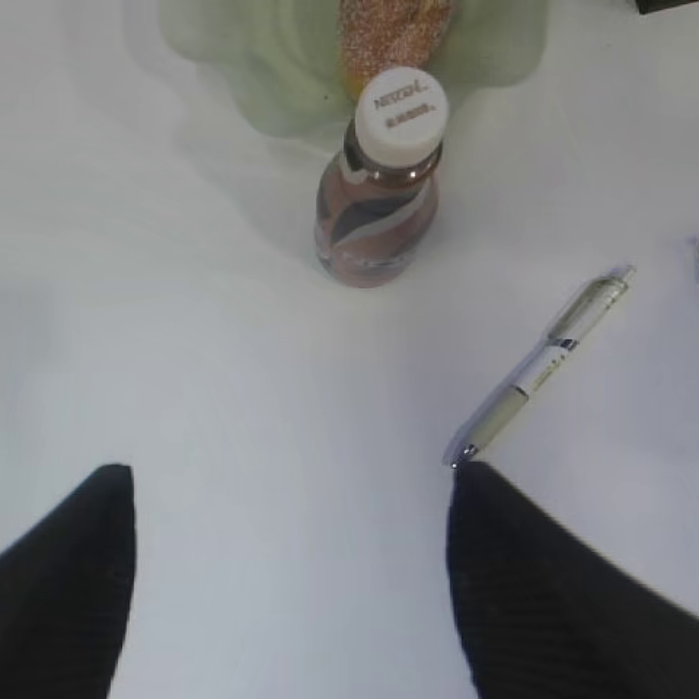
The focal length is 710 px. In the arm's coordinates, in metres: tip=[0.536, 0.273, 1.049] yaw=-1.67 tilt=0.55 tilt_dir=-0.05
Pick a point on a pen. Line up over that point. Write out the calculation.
Pen: at (591, 305)
Where the gripper would land: (297, 472)
Gap right in the image ~ 0.160 m
Gap up in the image ~ 0.092 m
Image right, in the arm's axes = (cos(yaw), sin(yaw)) = (cos(-1.67), sin(-1.67)) = (-0.099, -0.995)
Image up, in the arm's axes = (-sin(yaw), cos(yaw)) = (0.995, -0.099)
Move = gap right * image right + gap up * image up = 0.160 * (-0.099, -0.995) + 0.092 * (0.995, -0.099) = (0.076, -0.168) m
New position = tip + move = (0.536, 0.273) + (0.076, -0.168) = (0.612, 0.105) m
Length of the move = sqrt(0.076**2 + (-0.168)**2) = 0.184 m
Lined up to begin with (within 0.02 m)? 0.184 >= 0.02, so no
